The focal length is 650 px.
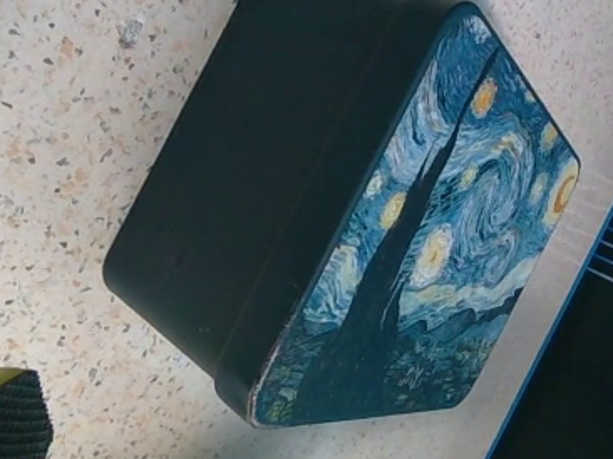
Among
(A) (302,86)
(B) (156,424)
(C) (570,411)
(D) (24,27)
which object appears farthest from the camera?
(C) (570,411)

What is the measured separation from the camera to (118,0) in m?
0.18

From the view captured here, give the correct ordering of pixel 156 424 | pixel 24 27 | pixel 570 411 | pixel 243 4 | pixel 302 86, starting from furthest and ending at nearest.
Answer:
pixel 570 411, pixel 156 424, pixel 243 4, pixel 302 86, pixel 24 27

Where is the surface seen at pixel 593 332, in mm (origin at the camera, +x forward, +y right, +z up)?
(755, 336, -121)

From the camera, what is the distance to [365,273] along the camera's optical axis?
0.614 ft

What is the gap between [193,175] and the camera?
199 mm

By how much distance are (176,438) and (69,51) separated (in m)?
0.17

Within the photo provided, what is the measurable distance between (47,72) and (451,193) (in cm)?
12.2

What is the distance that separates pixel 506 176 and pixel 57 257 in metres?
0.15

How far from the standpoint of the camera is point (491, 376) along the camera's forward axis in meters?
0.61

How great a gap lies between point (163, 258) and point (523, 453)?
2.255 ft

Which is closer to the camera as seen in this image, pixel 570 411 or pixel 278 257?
pixel 278 257

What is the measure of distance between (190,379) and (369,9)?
0.17 meters

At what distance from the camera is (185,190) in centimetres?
20.0

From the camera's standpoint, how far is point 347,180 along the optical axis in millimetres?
168

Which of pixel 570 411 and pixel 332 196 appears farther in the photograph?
pixel 570 411

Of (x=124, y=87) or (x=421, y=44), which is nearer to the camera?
(x=421, y=44)

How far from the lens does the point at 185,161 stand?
0.20 meters

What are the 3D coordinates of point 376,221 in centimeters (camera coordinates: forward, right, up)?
(17.8, 1.9, 0.2)

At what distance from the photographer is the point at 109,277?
21.3cm

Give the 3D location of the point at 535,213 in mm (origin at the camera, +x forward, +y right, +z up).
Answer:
(273, 98, 7)

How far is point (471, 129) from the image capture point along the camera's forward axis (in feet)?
0.64

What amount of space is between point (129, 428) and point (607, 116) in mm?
482
